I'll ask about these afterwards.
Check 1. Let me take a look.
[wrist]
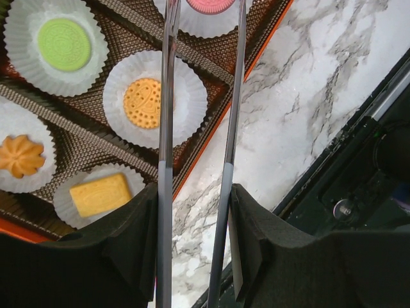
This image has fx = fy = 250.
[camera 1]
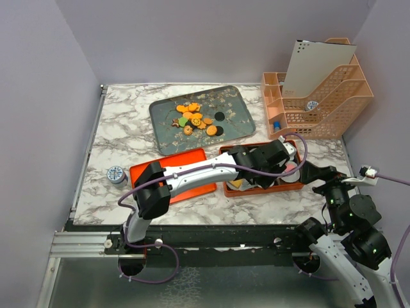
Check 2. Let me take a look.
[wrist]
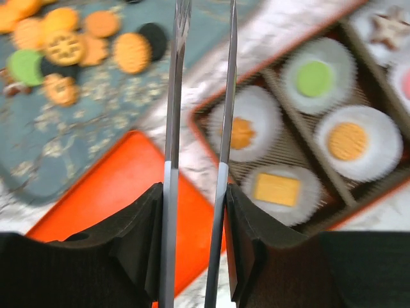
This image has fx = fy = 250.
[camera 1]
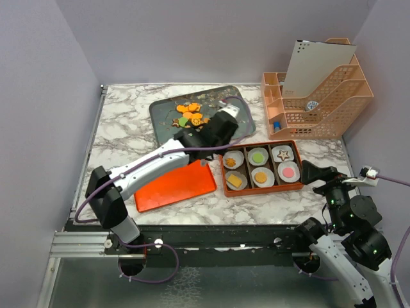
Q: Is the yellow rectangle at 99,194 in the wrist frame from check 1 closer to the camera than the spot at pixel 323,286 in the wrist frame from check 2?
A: nope
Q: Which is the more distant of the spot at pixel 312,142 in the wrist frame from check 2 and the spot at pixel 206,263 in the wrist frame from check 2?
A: spot at pixel 206,263 in the wrist frame from check 2
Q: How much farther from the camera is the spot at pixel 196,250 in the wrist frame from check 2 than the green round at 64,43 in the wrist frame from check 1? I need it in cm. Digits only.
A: 11.7
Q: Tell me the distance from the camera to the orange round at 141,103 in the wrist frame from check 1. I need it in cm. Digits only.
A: 24.2
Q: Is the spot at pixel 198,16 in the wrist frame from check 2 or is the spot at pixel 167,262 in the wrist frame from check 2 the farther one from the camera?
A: spot at pixel 198,16 in the wrist frame from check 2
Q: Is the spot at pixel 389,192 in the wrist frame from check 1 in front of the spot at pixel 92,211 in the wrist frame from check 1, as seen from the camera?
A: nope
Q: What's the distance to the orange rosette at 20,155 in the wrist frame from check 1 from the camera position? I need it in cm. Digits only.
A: 24.1
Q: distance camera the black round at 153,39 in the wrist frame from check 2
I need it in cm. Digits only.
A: 32.1
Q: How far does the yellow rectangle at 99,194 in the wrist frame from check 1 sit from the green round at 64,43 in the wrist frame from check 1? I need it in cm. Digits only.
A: 14.6
